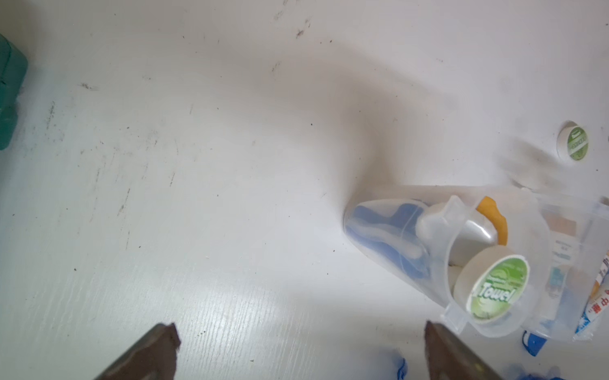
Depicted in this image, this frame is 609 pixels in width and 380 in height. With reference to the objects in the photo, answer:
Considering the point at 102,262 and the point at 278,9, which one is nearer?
the point at 102,262

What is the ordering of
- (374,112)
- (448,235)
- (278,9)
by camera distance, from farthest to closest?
(374,112) → (278,9) → (448,235)

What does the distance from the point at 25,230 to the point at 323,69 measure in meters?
0.277

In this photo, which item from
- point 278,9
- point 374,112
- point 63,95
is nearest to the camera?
point 63,95

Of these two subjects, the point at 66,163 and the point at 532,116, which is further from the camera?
the point at 532,116

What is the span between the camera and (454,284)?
163mm

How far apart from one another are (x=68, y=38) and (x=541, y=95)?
50.6cm

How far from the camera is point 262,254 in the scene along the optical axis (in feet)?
0.843

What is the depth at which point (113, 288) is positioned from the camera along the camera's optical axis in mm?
223

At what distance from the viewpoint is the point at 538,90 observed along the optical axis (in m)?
0.348

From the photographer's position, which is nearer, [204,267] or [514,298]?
[514,298]

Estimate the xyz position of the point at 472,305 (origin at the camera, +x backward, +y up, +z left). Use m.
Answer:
(-0.158, -0.061, -0.095)

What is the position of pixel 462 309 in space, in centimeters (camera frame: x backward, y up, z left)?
(-15.9, -6.4, -9.1)

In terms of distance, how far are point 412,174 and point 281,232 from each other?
0.155 metres

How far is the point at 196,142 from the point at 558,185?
451 mm

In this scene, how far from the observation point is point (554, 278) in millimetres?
339

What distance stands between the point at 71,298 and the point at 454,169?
0.386 m

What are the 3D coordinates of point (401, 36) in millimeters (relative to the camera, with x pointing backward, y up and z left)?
(-287, 153, -103)

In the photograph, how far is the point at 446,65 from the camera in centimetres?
30.6

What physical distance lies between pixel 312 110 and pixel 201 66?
0.346ft

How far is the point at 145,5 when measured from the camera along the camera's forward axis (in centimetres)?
21.6

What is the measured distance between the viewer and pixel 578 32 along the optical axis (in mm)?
365

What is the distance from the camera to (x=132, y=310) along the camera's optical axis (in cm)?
22.8
